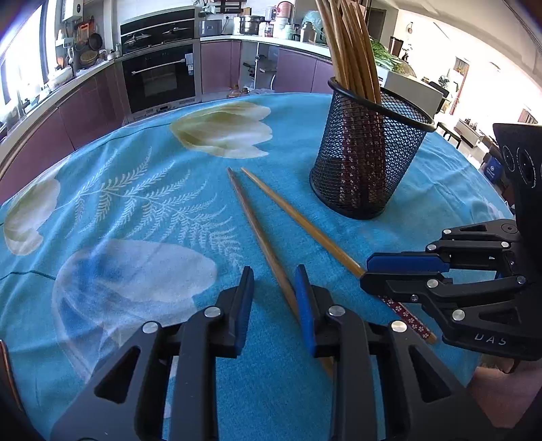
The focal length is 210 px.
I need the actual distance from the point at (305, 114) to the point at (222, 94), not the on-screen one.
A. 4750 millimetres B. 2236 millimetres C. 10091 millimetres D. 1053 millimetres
B.
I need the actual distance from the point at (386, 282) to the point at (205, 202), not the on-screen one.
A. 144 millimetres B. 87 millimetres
A.
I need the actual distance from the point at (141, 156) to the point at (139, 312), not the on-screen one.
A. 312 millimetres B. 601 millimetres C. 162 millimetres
C.
